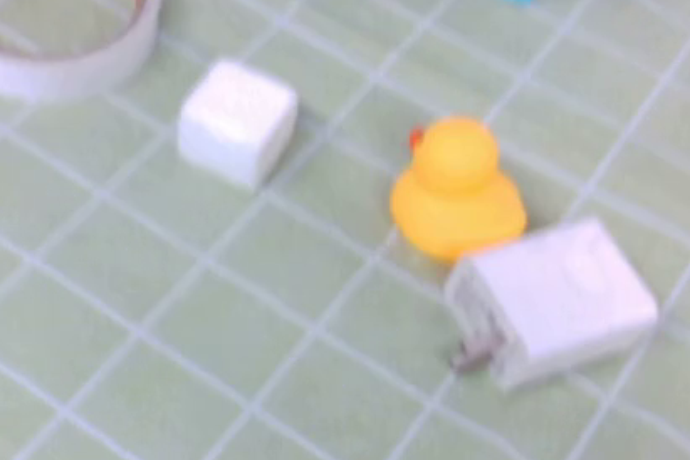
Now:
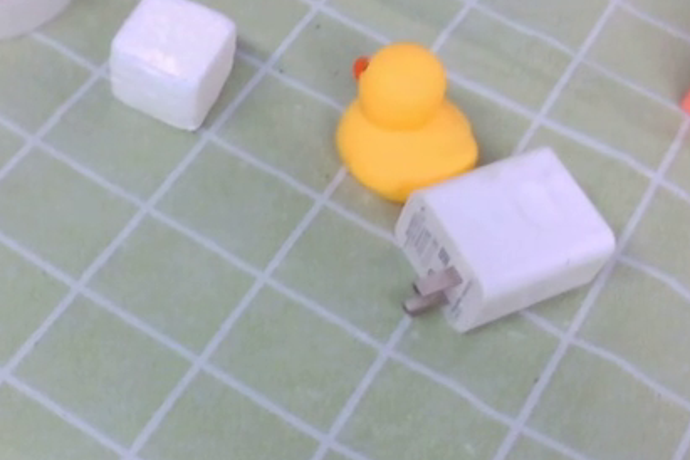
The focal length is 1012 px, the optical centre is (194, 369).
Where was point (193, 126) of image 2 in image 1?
[254, 186]
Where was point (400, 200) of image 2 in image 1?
[449, 262]
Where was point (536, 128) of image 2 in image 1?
[584, 198]
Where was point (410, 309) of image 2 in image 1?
[456, 366]
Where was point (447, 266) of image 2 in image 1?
[493, 326]
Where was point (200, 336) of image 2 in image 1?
[252, 383]
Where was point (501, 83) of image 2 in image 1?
[549, 153]
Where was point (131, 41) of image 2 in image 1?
[199, 107]
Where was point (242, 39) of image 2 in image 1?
[304, 106]
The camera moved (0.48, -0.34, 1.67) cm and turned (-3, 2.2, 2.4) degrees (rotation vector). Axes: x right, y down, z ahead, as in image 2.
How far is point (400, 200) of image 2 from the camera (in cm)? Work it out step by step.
Match in image 1: (449, 262)
Lens distortion: small
Corrected for the turn = (449, 262) rotated by (3, -2.2, -2.4) degrees = (404, 199)
Parallax in x = 404 - 400 = 4 px, too small to triangulate
Depth by eye ~ 37.5 cm
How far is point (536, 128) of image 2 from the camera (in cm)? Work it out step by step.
Match in image 1: (584, 198)
Lens distortion: small
Corrected for the turn = (584, 198) rotated by (3, -2.2, -2.4) degrees = (535, 130)
Parallax in y = 130 - 128 = 2 px, too small to triangulate
Depth by eye ~ 40.4 cm
